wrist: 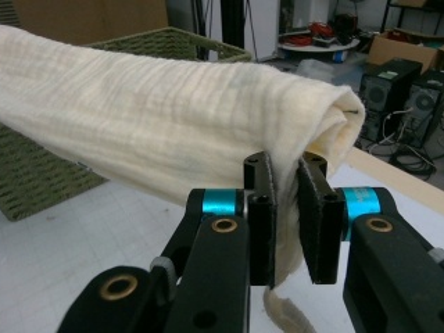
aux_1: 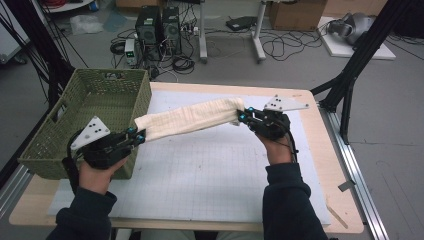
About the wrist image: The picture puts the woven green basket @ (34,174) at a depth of 36.6 centimeters.
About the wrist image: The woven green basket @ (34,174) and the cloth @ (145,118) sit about 26.6 centimeters from each other.
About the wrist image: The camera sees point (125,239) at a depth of 34.3 centimeters.
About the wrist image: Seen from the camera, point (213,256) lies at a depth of 5.8 centimeters.
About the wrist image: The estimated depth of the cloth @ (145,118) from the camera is 16.7 centimeters.
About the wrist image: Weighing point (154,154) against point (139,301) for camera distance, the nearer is point (139,301).
